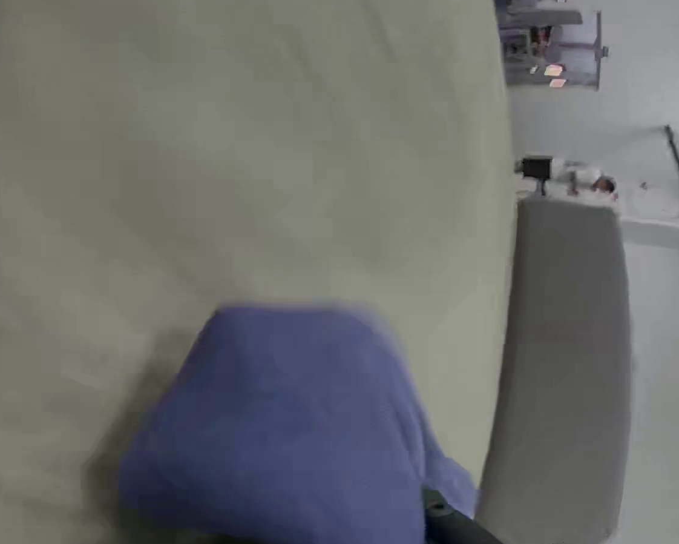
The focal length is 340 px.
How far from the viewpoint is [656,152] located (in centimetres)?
523.5

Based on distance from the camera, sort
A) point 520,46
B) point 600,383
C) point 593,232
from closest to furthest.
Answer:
point 600,383 → point 593,232 → point 520,46

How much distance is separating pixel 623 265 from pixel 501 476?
99.0 centimetres

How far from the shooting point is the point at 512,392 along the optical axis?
1.024 m

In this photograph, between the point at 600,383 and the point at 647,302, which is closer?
the point at 600,383

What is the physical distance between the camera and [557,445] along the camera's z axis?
0.849m

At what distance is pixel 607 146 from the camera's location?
5.883m

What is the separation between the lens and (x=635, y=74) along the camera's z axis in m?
4.330

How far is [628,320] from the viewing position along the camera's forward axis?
964 millimetres

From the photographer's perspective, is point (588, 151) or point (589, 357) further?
point (588, 151)

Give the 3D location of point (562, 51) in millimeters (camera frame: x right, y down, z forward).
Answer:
(3937, -4493, 4870)

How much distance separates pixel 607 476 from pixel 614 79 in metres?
7.508

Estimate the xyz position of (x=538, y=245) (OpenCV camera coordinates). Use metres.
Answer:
(0.846, -0.142, 1.320)

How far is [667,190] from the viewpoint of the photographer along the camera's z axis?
5672mm

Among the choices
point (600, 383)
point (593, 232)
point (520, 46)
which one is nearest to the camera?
point (600, 383)

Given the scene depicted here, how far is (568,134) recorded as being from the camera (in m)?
6.190

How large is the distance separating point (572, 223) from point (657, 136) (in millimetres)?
7322

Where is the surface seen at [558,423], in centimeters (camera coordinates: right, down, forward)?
(71.3, 47.6, 88.9)

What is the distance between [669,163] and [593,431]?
27.855 ft

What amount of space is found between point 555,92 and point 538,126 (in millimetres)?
936

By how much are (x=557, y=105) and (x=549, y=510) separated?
7.725 m

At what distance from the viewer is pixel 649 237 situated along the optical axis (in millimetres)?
5743

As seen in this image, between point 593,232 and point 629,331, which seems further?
point 593,232
